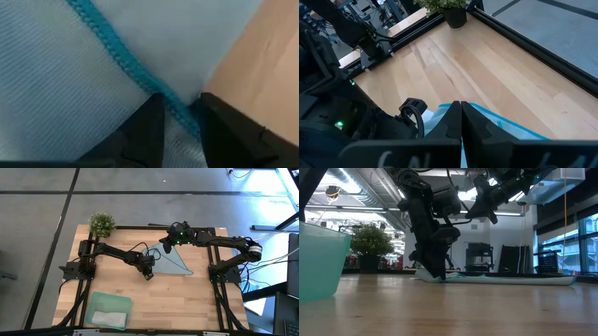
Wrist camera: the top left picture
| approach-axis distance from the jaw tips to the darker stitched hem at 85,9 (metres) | 0.006 |
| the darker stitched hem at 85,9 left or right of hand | left |
